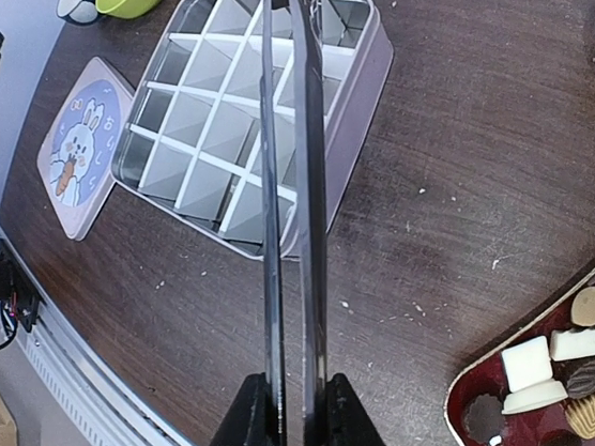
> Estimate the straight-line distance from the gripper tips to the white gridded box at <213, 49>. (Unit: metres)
Approximately 0.253 m.
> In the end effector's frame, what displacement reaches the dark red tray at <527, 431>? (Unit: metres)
Right: 0.147 m, down: 0.115 m, forward: 0.025 m.
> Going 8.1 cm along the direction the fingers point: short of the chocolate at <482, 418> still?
No.
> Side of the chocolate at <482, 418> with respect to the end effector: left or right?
Right.
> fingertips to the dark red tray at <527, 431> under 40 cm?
Yes.
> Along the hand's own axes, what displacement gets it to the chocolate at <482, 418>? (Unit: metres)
Right: 0.108 m, down: 0.097 m, forward: 0.034 m.
